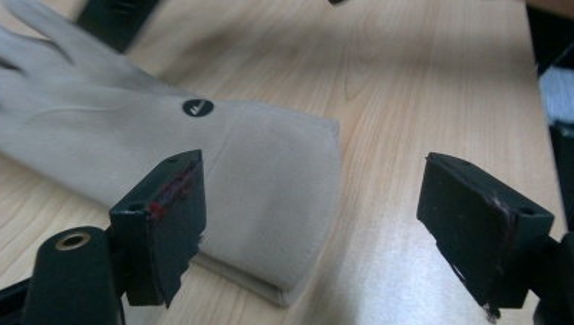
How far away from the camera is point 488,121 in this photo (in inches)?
7.92

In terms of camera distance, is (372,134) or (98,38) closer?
(98,38)

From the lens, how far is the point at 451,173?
0.281 ft

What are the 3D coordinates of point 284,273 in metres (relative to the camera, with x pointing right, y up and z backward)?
(-0.001, -0.048, -0.135)

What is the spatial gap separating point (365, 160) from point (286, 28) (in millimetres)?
146

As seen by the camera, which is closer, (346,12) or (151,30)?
(151,30)

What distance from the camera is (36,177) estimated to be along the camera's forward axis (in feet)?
0.53

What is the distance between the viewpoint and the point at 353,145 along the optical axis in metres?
0.18

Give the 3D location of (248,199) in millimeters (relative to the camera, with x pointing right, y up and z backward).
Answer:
(-19, -18, -156)

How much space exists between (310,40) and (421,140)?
121mm

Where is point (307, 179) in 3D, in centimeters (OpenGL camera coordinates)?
(1.1, -0.9, -16.3)

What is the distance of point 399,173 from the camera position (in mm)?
174

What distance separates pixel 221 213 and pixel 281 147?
4.8 centimetres

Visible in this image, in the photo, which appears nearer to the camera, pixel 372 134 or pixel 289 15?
pixel 372 134

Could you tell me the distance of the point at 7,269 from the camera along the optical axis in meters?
0.13

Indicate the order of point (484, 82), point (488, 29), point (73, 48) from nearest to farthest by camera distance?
1. point (73, 48)
2. point (484, 82)
3. point (488, 29)

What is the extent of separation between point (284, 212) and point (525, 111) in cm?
18.0

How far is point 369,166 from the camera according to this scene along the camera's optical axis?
0.17 metres

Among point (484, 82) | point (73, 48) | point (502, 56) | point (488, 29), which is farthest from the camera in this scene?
point (488, 29)

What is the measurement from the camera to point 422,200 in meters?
0.10

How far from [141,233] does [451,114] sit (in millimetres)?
202

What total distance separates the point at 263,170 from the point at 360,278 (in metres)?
0.07

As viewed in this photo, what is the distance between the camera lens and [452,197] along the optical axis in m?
0.09
